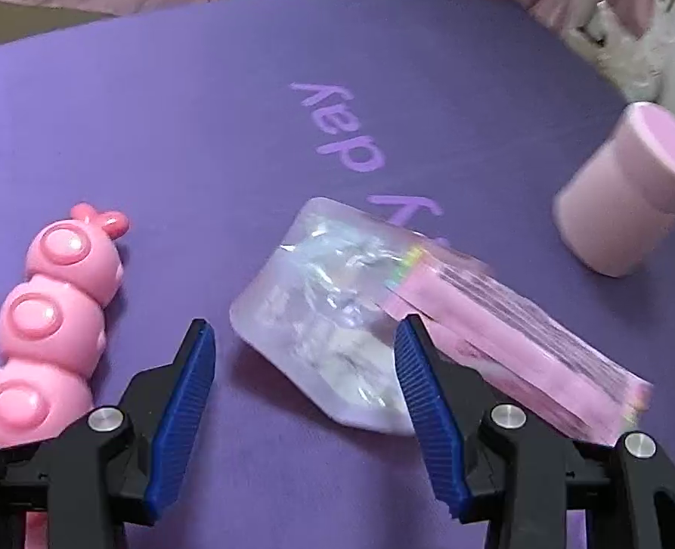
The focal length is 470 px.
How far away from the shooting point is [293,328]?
0.443 ft

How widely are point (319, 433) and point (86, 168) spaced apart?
0.130 meters

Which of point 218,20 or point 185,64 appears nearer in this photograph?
point 185,64

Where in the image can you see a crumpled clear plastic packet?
(330, 311)

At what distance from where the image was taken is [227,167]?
176 mm

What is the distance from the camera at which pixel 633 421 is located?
0.147m

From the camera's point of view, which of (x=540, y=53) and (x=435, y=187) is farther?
(x=540, y=53)

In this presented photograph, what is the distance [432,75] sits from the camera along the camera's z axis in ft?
0.793

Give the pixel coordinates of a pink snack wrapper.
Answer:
[519,348]

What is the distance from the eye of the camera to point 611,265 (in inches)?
7.36

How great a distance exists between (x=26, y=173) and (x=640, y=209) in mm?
250

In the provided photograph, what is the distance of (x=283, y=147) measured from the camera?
0.613 ft

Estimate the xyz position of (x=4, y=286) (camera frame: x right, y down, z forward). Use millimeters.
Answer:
(-112, 7, 129)

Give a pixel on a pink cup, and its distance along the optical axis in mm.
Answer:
[633,203], 163 mm

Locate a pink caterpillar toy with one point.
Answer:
[50, 317]

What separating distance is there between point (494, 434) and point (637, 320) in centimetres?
15.4

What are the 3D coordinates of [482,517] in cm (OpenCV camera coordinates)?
(2.6, 4.3, 7.1)

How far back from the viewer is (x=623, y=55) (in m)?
1.375

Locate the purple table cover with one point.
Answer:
[82, 159]

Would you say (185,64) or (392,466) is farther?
(185,64)

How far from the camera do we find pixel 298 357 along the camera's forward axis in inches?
5.21

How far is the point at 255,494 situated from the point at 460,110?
0.204m
